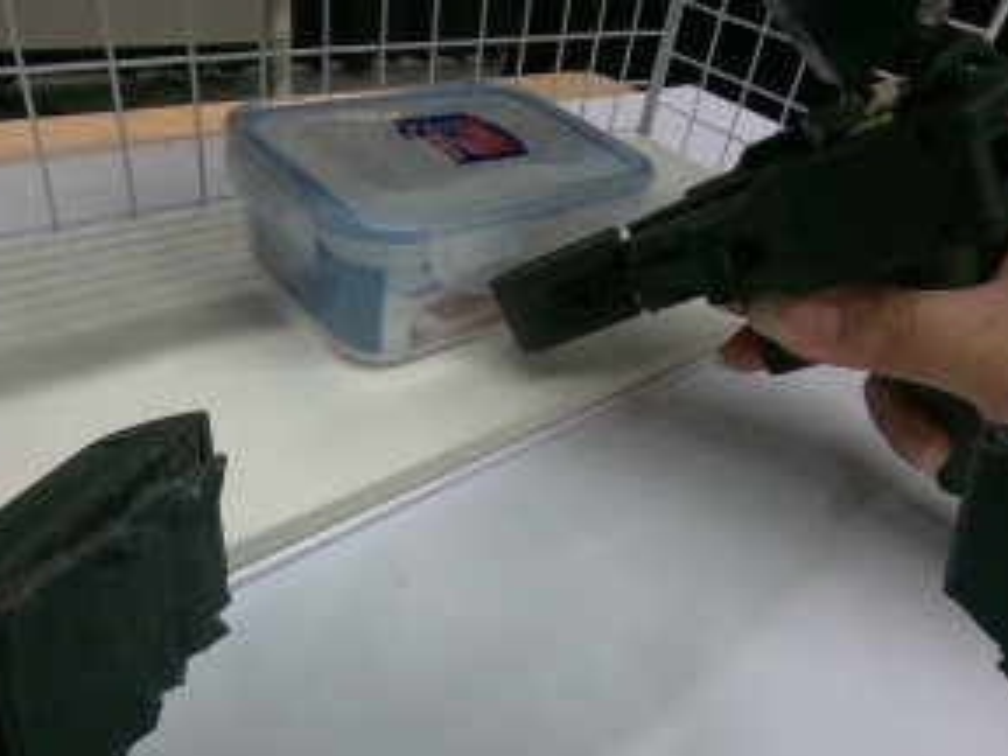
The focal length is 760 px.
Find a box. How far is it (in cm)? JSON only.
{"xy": [428, 194], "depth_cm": 21.6}
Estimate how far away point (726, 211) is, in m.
0.180
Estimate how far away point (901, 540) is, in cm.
23.6
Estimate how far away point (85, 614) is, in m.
0.065
